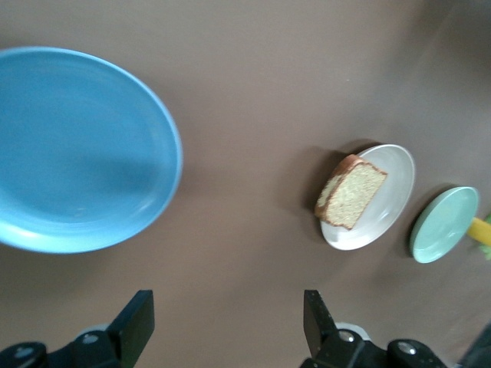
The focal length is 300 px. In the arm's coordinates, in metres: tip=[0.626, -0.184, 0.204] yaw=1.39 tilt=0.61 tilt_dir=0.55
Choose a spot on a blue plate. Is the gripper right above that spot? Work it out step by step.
Blue plate: pixel (90, 151)
Going straight down, the gripper lands at: (159, 162)
Error right in the picture ≈ -0.062 m
Error up in the picture ≈ 0.021 m
Picture right, in the arm's axes = (cos(yaw), sin(yaw)) = (cos(1.39), sin(1.39)) = (0.180, 0.984)
Picture up, in the arm's axes = (-sin(yaw), cos(yaw)) = (-0.984, 0.180)
Move = error right * picture right + error up * picture up = -0.062 * (0.180, 0.984) + 0.021 * (-0.984, 0.180) = (-0.032, -0.057) m
Goal = tip + move = (0.626, -0.184) + (-0.032, -0.057) = (0.594, -0.241) m
Distance to move = sqrt((-0.032)^2 + (-0.057)^2) = 0.065 m
Lined up (within 0.02 m)? 0.065 >= 0.02, so no
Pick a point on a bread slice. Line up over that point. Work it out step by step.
Bread slice: pixel (354, 183)
Going straight down, the gripper lands at: (159, 162)
Error right in the picture ≈ 0.254 m
Error up in the picture ≈ -0.075 m
Picture right, in the arm's axes = (cos(yaw), sin(yaw)) = (cos(1.39), sin(1.39)) = (0.180, 0.984)
Picture up, in the arm's axes = (-sin(yaw), cos(yaw)) = (-0.984, 0.180)
Move = error right * picture right + error up * picture up = 0.254 * (0.180, 0.984) + (-0.075) * (-0.984, 0.180) = (0.120, 0.236) m
Goal = tip + move = (0.626, -0.184) + (0.120, 0.236) = (0.746, 0.052) m
Distance to move = sqrt(0.120^2 + 0.236^2) = 0.265 m
Lined up to begin with (within 0.02 m)? 0.265 >= 0.02, so no
